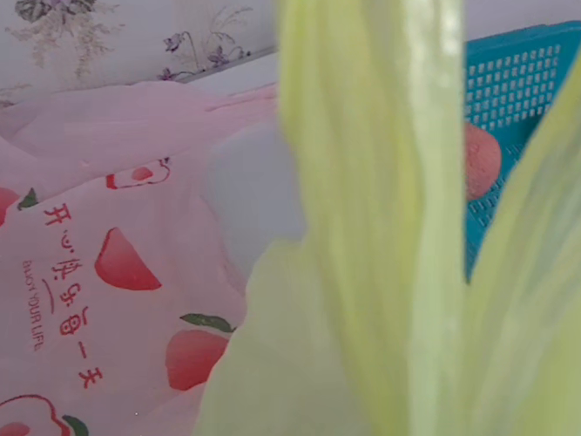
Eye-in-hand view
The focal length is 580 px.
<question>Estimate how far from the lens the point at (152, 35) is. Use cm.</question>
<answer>around 61.3cm</answer>
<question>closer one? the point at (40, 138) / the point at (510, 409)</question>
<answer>the point at (510, 409)</answer>
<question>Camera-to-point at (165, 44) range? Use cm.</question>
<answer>around 63.0cm</answer>
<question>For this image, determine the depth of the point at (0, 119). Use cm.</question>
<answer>around 57.9cm</answer>
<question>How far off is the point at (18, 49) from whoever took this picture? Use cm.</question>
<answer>around 55.9cm</answer>
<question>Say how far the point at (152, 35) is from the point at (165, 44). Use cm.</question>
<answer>around 2.0cm</answer>
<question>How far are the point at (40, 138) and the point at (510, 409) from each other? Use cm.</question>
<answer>around 56.9cm</answer>
